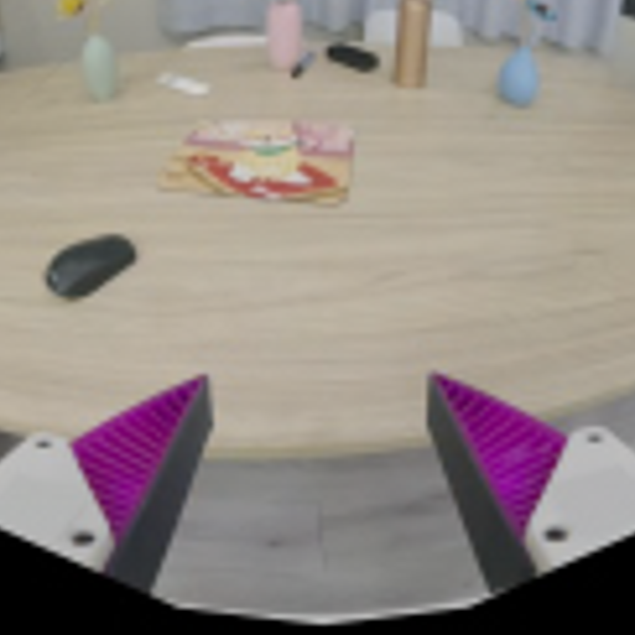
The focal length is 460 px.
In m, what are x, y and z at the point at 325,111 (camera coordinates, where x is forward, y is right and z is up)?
(0.716, 0.013, 0.345)

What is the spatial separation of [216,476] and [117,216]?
0.81 metres

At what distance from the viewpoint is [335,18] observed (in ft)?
3.98

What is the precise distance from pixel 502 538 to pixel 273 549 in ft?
3.49

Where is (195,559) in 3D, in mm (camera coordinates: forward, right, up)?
(964, -289, -611)

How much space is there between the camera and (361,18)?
1.28 m

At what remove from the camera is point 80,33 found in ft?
3.92

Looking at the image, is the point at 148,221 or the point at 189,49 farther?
the point at 189,49

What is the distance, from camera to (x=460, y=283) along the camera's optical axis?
1.518 feet

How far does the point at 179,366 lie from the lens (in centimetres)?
38.8

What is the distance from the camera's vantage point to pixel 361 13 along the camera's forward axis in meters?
1.25

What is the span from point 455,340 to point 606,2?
1.74 m

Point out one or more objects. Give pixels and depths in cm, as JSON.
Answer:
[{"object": "dark computer mouse", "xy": [91, 268], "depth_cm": 42.4}, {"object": "light wooden table", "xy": [314, 309], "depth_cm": 43.7}, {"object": "brown box", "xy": [408, 33], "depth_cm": 71.2}]

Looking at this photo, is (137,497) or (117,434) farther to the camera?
(117,434)

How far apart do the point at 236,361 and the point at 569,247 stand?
1.358 ft

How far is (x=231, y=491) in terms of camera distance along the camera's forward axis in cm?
109.2

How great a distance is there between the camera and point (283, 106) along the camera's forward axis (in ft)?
2.38

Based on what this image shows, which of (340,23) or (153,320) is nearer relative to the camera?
(153,320)
